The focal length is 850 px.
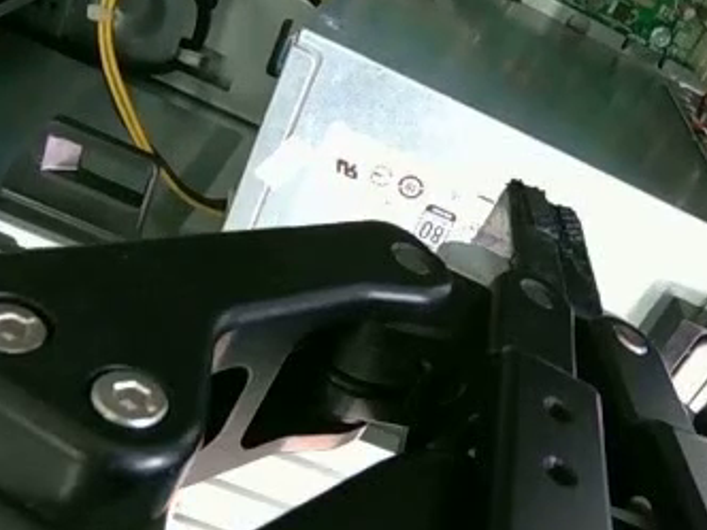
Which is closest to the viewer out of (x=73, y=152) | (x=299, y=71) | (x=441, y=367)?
(x=441, y=367)

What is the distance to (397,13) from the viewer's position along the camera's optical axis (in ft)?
0.820

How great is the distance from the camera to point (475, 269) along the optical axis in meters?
0.128

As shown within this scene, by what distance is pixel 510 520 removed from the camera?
0.071 meters

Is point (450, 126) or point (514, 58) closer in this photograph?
point (450, 126)

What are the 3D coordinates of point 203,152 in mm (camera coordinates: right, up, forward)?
(-58, 44, 345)

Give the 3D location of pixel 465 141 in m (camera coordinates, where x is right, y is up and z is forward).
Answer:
(0.029, 0.031, 0.214)

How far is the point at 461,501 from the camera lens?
83 mm

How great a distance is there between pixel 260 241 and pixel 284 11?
0.901 feet

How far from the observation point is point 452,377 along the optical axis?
0.369 feet

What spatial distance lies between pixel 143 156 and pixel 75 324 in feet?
0.538

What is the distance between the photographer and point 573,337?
0.119 metres

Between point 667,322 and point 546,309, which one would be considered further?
point 667,322

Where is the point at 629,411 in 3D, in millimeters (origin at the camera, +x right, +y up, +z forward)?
(34, -18, 101)

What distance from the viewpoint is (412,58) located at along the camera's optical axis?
22.2cm

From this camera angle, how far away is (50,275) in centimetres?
8.6

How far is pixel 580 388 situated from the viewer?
97 mm

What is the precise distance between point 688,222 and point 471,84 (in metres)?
0.069

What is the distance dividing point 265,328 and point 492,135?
0.131m

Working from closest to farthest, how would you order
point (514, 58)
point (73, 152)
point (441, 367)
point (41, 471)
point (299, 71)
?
point (41, 471) < point (441, 367) < point (299, 71) < point (73, 152) < point (514, 58)

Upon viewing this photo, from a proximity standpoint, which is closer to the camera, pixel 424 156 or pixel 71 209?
pixel 424 156

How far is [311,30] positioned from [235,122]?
0.585ft

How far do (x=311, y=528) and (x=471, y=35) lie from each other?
0.216 metres
